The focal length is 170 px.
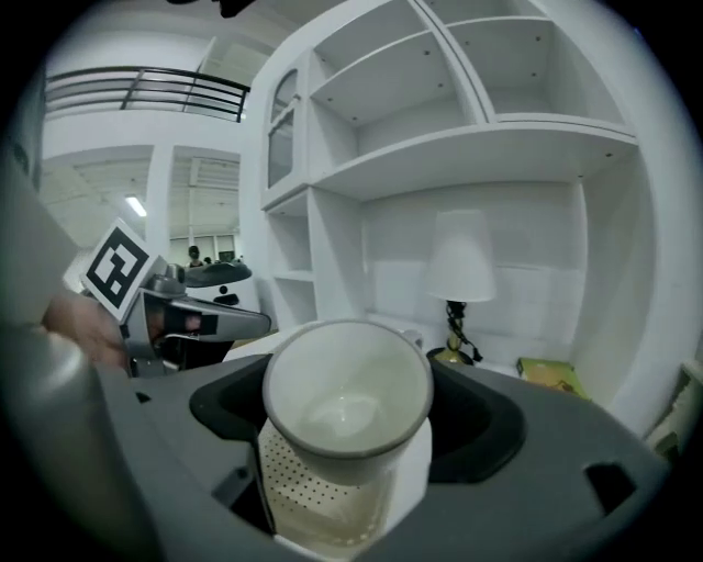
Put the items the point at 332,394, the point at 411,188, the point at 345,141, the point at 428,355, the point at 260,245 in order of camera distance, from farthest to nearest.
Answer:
the point at 260,245, the point at 345,141, the point at 411,188, the point at 428,355, the point at 332,394

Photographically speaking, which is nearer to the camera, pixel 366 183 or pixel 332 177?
pixel 332 177

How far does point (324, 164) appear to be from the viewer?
0.43 m

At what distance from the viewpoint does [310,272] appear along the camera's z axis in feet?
1.83

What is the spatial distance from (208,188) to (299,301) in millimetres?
3317

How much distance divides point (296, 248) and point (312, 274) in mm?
261

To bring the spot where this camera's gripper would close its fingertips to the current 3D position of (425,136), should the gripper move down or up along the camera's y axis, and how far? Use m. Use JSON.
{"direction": "up", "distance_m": 0.291}

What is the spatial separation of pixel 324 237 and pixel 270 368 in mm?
410

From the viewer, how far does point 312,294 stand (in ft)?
2.52

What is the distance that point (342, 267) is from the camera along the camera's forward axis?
1.701 ft

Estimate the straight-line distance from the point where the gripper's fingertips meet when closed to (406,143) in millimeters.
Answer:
334

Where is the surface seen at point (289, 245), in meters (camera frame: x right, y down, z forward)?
(-0.258, -0.137, 0.658)

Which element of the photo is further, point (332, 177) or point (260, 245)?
point (260, 245)

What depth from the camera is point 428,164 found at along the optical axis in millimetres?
293

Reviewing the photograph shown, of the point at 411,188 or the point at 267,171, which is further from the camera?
the point at 267,171

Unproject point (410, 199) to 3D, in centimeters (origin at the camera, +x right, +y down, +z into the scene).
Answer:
(18.9, -25.5, 48.9)

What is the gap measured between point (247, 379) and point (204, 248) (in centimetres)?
562.6

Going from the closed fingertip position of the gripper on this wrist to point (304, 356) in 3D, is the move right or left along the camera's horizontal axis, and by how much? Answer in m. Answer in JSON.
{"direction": "left", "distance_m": 0.021}

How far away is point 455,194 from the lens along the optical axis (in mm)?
403

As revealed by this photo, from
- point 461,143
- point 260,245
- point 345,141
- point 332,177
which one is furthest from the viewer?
point 260,245

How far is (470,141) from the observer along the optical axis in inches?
7.50

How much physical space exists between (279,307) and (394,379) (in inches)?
25.26

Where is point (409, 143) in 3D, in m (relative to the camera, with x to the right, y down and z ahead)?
(0.100, -0.235, 0.233)

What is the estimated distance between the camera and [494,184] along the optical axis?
32.9 centimetres

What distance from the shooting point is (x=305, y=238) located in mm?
722

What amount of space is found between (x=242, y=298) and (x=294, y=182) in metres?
0.91

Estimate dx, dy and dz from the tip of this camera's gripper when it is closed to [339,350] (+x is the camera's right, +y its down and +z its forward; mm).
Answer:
(0, -8, -9)
